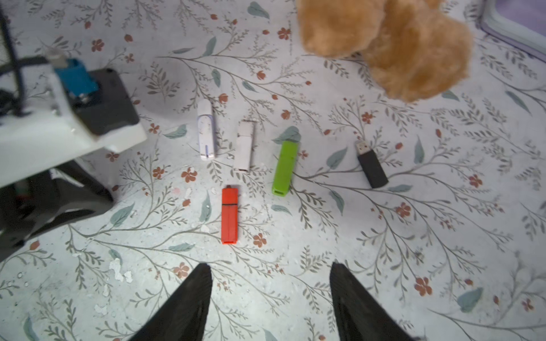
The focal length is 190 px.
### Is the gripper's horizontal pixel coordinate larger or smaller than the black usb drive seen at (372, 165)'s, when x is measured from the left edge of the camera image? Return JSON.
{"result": "smaller"}

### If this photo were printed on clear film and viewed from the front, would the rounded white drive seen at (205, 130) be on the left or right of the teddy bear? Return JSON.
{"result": "left"}

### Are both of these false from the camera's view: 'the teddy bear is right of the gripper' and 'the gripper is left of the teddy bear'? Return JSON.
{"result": "no"}

